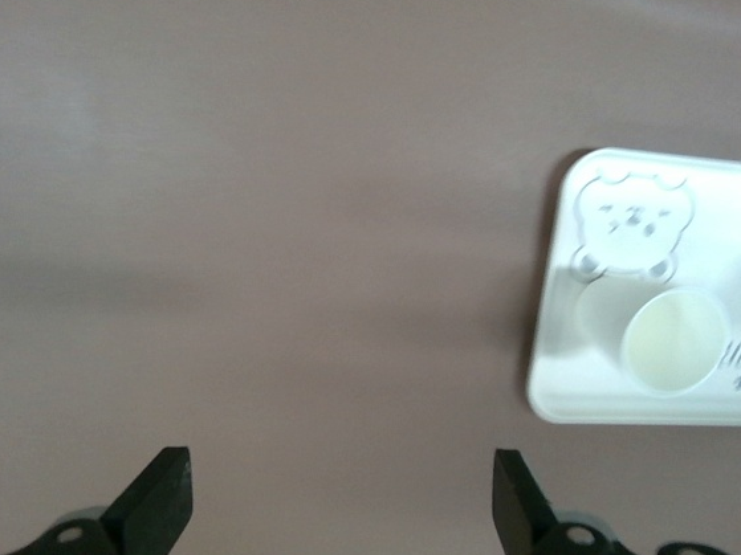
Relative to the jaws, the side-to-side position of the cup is 21 cm to the right.
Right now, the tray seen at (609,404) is 35 cm from the gripper tips.
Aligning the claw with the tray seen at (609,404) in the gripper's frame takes 21 cm to the right and 7 cm down.
